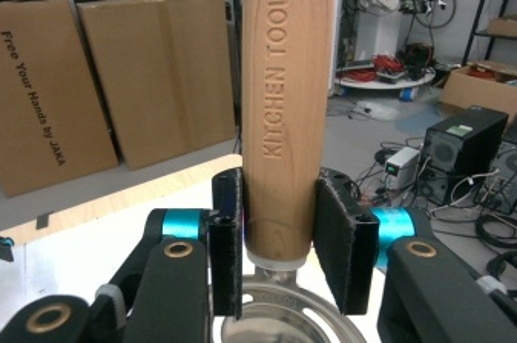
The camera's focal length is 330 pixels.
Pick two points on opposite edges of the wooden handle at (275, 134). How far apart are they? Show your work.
Actual size ≈ 2.2 cm
Edges: (243, 134), (322, 134)
Apparent size = 322 - 243 = 79 px
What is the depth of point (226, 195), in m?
0.088
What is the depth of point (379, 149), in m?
2.064
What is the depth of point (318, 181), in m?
0.099
